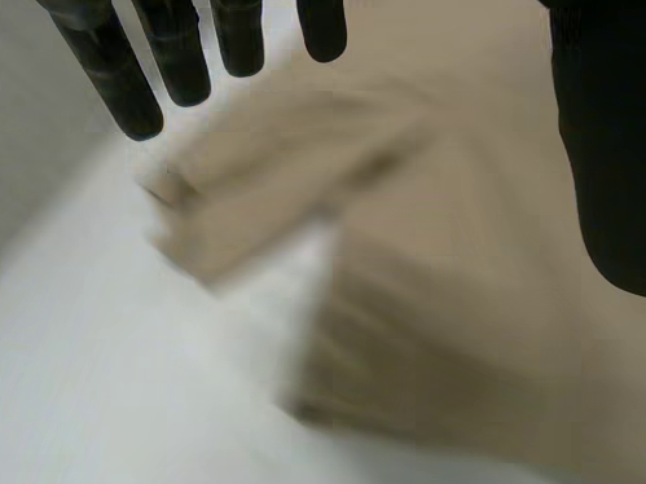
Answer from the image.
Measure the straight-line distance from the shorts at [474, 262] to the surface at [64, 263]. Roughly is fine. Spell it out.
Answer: eighteen inches
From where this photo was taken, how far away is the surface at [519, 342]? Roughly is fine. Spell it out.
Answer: nine inches
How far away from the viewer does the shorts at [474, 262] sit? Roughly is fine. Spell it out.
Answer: ten inches
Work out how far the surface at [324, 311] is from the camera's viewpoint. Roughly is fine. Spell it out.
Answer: twelve inches
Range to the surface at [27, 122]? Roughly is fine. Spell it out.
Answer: twenty-six inches
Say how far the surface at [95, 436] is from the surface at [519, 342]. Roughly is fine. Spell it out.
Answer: eleven inches
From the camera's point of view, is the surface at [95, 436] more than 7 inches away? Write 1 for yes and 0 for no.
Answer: 1
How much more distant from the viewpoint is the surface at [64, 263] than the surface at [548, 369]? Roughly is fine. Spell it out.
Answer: fourteen inches
